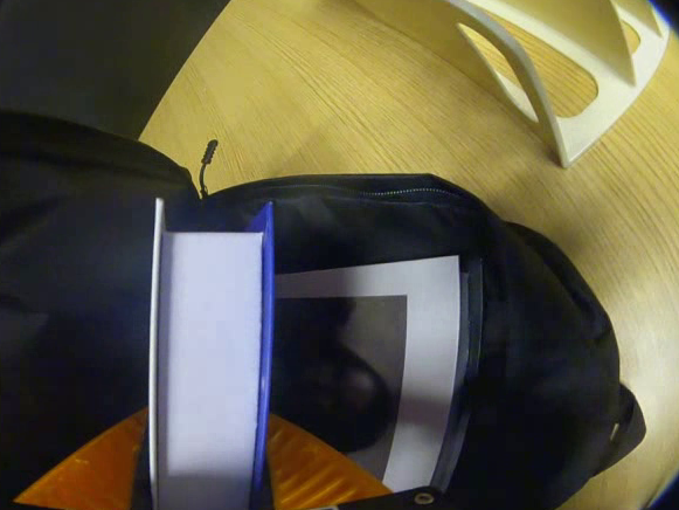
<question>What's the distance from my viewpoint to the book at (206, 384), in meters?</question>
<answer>The book at (206, 384) sits about 0.098 m away.</answer>
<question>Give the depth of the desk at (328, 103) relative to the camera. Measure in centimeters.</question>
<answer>The depth is 30.0 cm.</answer>
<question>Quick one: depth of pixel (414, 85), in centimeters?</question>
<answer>Looks like 24.6 cm.</answer>
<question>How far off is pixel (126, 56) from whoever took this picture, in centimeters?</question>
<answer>I'd say 42.3 cm.</answer>
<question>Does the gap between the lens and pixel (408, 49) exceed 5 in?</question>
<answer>Yes</answer>
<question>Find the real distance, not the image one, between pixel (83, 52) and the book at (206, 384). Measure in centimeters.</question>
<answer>55.0 cm</answer>
